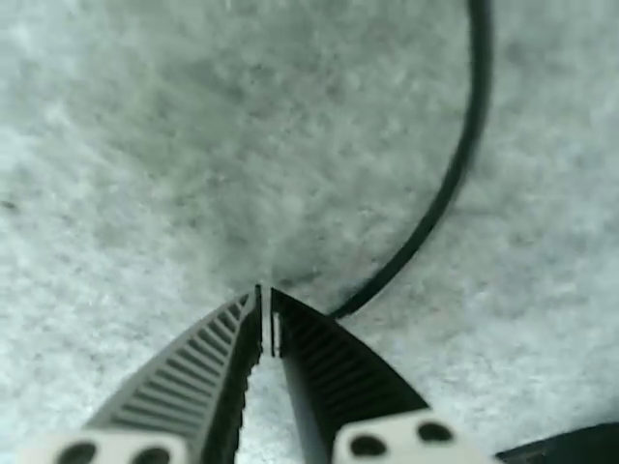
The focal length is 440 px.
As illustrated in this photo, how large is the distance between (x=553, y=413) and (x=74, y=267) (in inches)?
7.56

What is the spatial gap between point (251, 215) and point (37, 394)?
0.113 meters

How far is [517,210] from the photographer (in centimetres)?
11.1

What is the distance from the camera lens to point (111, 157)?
0.097 metres

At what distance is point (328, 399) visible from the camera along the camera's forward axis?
8.3 cm

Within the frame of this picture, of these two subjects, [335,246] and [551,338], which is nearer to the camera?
[335,246]

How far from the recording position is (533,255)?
123mm

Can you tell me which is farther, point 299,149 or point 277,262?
point 277,262

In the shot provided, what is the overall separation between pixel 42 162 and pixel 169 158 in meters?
0.028

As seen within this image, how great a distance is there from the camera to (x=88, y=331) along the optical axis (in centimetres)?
13.7

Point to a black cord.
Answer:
(440,198)

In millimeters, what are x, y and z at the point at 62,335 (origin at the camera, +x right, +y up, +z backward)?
(-74, -34, -137)

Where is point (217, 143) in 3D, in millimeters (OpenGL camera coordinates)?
(-18, 18, -96)

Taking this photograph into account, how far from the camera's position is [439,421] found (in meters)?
0.075

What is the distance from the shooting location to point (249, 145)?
9.7 centimetres

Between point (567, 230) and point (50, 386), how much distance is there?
0.171m

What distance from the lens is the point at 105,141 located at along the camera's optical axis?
0.095 meters

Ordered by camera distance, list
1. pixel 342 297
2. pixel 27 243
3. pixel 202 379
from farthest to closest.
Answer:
pixel 342 297 → pixel 27 243 → pixel 202 379
